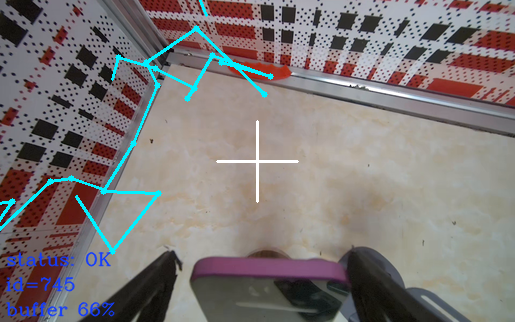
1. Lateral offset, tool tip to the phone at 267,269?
right 0.004 m
